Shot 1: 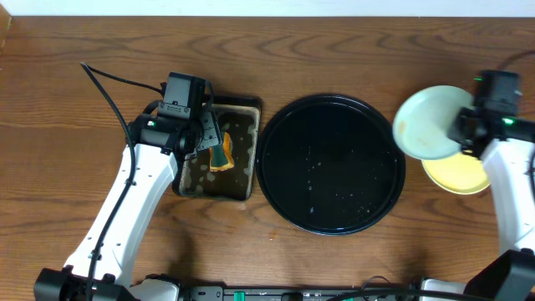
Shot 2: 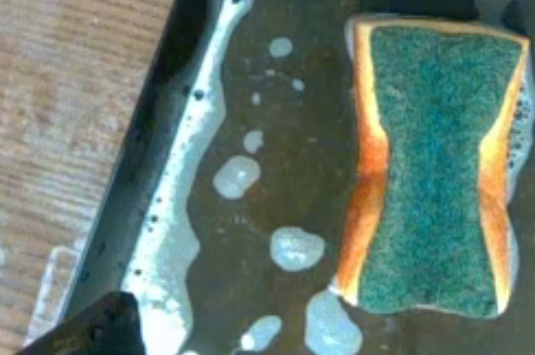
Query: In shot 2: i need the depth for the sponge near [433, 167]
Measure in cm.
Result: 21.7cm
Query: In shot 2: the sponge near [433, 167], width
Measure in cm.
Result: 4.8cm
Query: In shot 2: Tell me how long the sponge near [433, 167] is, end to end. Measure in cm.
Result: 8.9cm
